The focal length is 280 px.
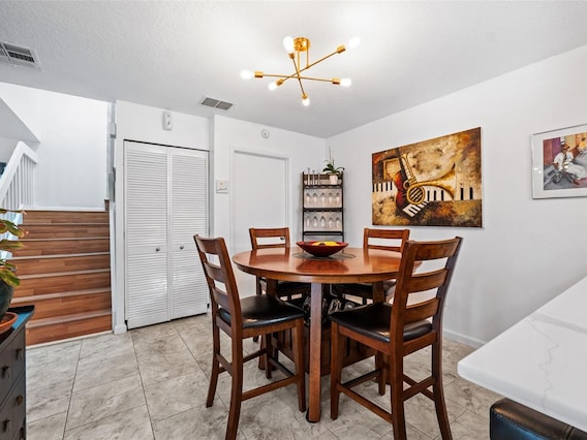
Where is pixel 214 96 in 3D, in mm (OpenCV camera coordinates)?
(-795, -1245, 2814)

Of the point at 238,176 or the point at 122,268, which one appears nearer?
the point at 122,268

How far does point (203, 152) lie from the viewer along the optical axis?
3.41 meters

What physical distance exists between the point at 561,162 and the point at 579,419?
2.37 metres

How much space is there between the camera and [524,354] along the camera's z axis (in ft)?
1.87

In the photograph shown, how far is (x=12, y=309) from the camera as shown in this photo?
1188 mm

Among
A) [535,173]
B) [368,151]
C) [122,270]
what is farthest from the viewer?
[368,151]

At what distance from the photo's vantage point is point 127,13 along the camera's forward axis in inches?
66.2

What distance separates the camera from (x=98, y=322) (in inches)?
114

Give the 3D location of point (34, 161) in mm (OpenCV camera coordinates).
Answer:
(-4189, -944, 4539)

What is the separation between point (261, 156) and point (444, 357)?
3022 mm

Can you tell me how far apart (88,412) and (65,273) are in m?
2.04

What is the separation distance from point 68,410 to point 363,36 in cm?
304

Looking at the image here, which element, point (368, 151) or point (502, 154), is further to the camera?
point (368, 151)

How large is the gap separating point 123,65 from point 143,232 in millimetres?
1621

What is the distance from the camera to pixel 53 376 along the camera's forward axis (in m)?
2.10

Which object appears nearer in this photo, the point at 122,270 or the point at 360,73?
the point at 360,73

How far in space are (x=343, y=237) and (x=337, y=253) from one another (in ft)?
5.87

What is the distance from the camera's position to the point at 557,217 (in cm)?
206

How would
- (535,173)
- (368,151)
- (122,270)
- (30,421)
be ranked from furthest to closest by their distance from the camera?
(368,151)
(122,270)
(535,173)
(30,421)

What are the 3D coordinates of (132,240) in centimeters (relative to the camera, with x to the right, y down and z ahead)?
(-171, 22, 299)

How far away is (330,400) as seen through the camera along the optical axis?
1.75 m

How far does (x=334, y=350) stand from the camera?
1563 millimetres
